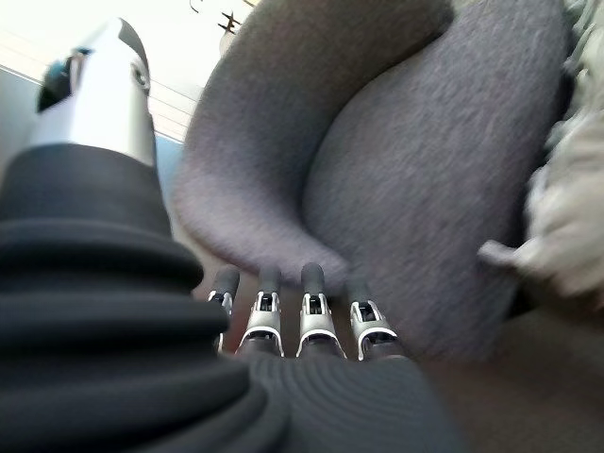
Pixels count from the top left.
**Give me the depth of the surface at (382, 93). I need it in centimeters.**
About 68.0 centimeters

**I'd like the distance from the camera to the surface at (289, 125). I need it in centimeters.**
About 89.2 centimeters

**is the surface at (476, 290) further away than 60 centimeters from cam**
No

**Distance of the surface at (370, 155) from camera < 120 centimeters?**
Yes

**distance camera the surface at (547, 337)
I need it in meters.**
About 0.590 meters

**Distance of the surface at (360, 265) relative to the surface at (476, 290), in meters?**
About 0.178 meters

